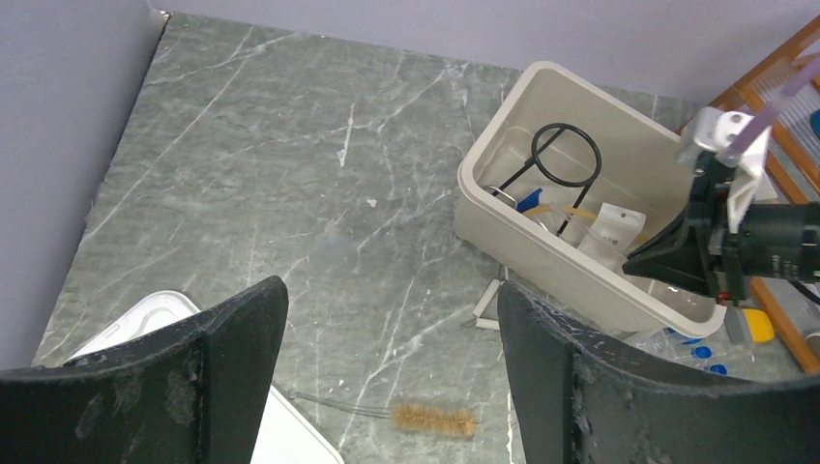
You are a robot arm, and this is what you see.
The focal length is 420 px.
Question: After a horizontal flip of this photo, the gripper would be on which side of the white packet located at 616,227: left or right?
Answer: right

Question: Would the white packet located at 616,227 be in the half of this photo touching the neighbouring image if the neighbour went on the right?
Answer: yes

